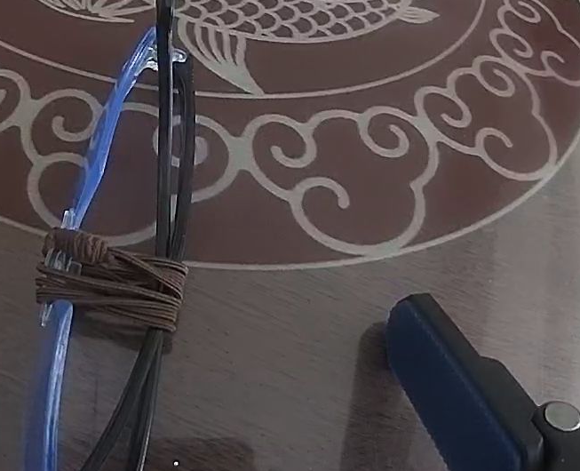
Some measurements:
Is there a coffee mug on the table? No, there's no mug in view.
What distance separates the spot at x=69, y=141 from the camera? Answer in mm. roughly 131 mm
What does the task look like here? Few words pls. Handling or tying cords
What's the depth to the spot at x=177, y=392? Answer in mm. roughly 111 mm
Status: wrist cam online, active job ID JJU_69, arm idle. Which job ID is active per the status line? Job ID JJU_69
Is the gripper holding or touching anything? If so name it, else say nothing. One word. Nothing
